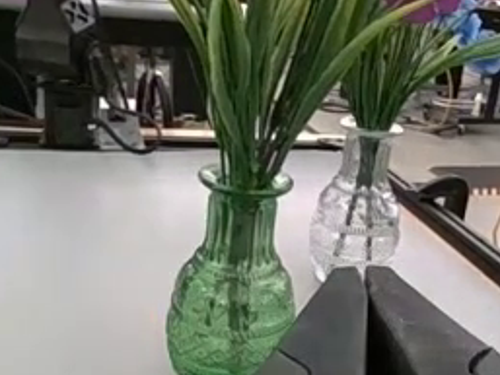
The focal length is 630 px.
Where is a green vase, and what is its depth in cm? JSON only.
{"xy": [230, 311], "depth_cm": 33.7}
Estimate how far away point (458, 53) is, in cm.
45.4
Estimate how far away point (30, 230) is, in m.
0.530
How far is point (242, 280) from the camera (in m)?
0.340
